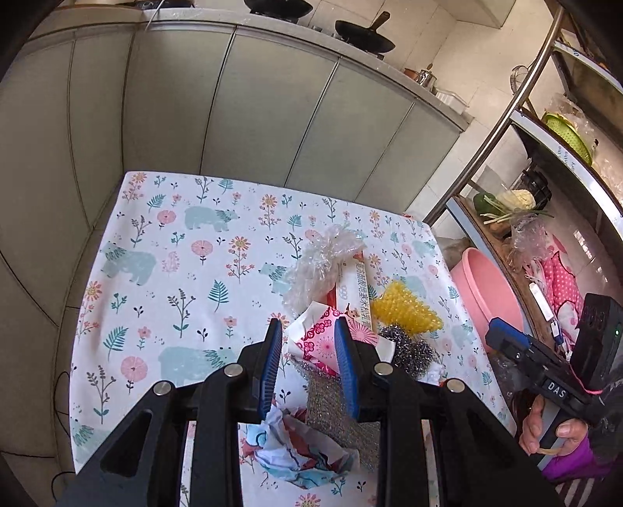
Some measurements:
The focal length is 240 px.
> is point (340,459) further away than 7.9 inches from cam
Answer yes or no.
no
> is point (251,325) further away than 12 inches from cam
Answer yes or no.
no
> is point (397,241) further away than 9 inches from cam
Answer yes or no.
yes
